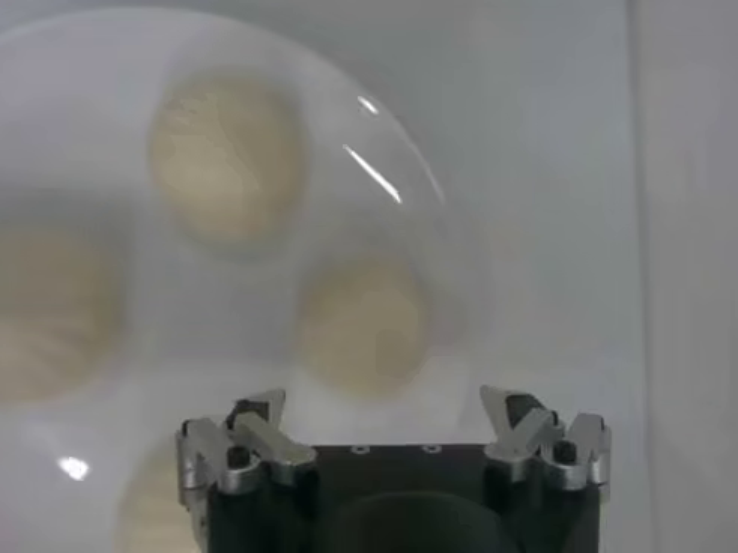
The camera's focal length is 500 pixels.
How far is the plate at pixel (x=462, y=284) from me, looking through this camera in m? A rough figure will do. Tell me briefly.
Maybe 0.33 m.

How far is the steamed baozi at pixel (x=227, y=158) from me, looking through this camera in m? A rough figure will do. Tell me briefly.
Maybe 0.27 m.

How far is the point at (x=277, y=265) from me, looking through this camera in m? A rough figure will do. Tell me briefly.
Maybe 0.28 m.

